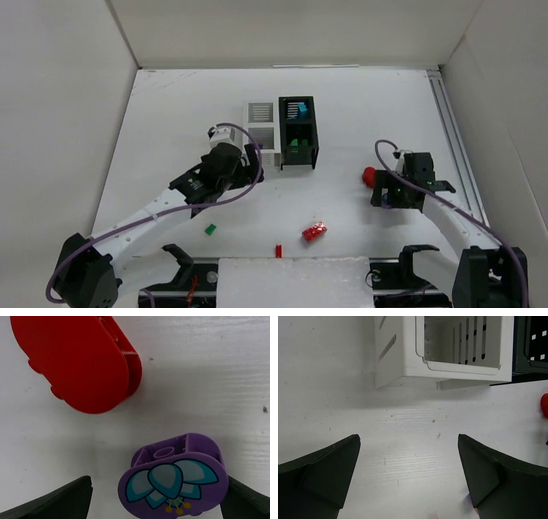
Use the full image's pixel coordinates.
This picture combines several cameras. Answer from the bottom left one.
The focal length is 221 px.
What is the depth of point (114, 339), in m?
0.102
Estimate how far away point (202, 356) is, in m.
0.121
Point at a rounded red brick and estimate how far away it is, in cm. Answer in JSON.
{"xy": [78, 363], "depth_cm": 10.0}
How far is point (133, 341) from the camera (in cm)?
12.2
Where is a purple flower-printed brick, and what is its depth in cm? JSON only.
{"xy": [171, 488], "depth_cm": 12.3}
